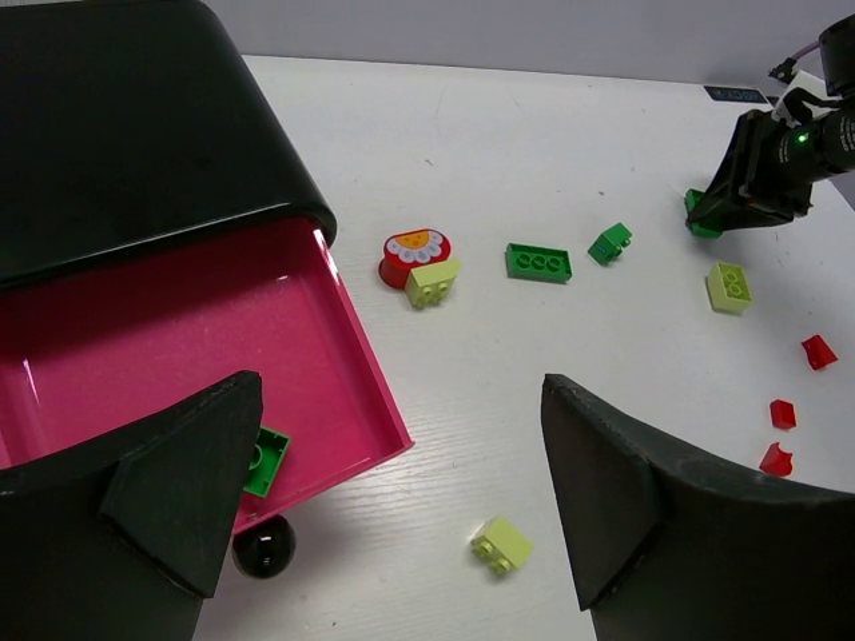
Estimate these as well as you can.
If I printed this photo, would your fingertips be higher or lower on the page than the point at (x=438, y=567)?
Higher
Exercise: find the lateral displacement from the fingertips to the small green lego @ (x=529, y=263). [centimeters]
Right by 11.4 cm
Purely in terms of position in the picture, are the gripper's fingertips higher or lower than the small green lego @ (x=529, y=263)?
Lower
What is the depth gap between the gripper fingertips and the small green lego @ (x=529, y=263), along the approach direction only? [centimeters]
Around 29.6 cm
